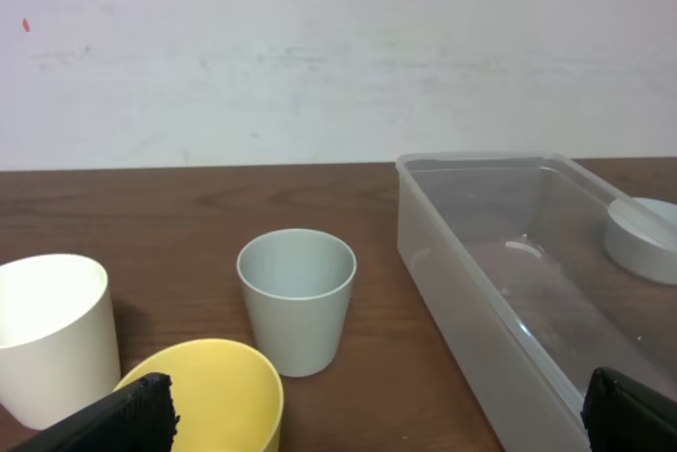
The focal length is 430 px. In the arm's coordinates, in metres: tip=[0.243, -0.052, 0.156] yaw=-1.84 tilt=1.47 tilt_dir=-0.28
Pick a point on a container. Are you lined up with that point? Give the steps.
Container: pixel (546, 314)
Where the gripper would land if lowered vertically: below the image
Error right in the image ≈ 0.175 m
Error up in the image ≈ 0.228 m
Image right, in the arm's axes = (cos(yaw), sin(yaw)) = (cos(-1.84), sin(-1.84)) = (-0.266, -0.964)
Image up, in the arm's axes = (-sin(yaw), cos(yaw)) = (0.964, -0.266)
Move = error right × image right + error up × image up = 0.175 × (-0.266, -0.964) + 0.228 × (0.964, -0.266) = (0.173, -0.229) m
Goal = tip + move = (0.243, -0.052) + (0.173, -0.229) = (0.416, -0.281) m
Length of the move = √(0.173² + (-0.229)²) = 0.287 m
Lined up (within 0.02 m)? 0.287 ≥ 0.02, so no
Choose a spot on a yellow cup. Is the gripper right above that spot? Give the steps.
Yellow cup: pixel (227, 394)
Where the gripper would land if lowered vertically: below the image
Error right in the image ≈ -0.064 m
Error up in the image ≈ 0.091 m
Image right, in the arm's axes = (cos(yaw), sin(yaw)) = (cos(-1.84), sin(-1.84)) = (-0.266, -0.964)
Image up, in the arm's axes = (-sin(yaw), cos(yaw)) = (0.964, -0.266)
Move = error right × image right + error up × image up = -0.064 × (-0.266, -0.964) + 0.091 × (0.964, -0.266) = (0.105, 0.037) m
Goal = tip + move = (0.243, -0.052) + (0.105, 0.037) = (0.348, -0.015) m
Length of the move = √(0.105² + 0.037²) = 0.111 m
Lined up (within 0.02 m)? 0.111 ≥ 0.02, so no
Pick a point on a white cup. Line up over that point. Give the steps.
White cup: pixel (59, 363)
Where the gripper would land if lowered vertically: below the image
Error right in the image ≈ -0.154 m
Error up in the image ≈ 0.096 m
Image right, in the arm's axes = (cos(yaw), sin(yaw)) = (cos(-1.84), sin(-1.84)) = (-0.266, -0.964)
Image up, in the arm's axes = (-sin(yaw), cos(yaw)) = (0.964, -0.266)
Move = error right × image right + error up × image up = -0.154 × (-0.266, -0.964) + 0.096 × (0.964, -0.266) = (0.134, 0.123) m
Goal = tip + move = (0.243, -0.052) + (0.134, 0.123) = (0.377, 0.071) m
Length of the move = √(0.134² + 0.123²) = 0.182 m
Lined up before the move (within 0.02 m)? 0.182 ≥ 0.02, so no
